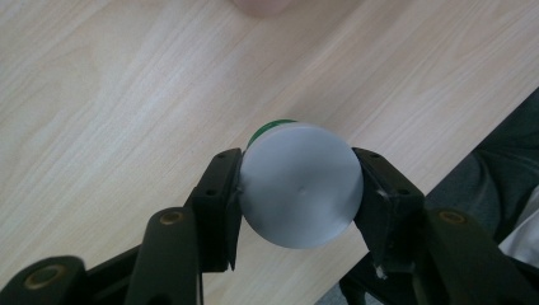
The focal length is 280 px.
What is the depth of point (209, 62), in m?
0.185
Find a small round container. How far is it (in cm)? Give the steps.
Location: (299, 184)
Endpoints: (301, 122), (301, 248)
Apparent size = 248 − 122 = 126 px
Physical size ≈ 4.1 cm
Distance = focal length × physical size ÷ apparent size = 280 × 4.1 ÷ 126 = 9.1 cm
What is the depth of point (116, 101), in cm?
18.1
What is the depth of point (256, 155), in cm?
8.8
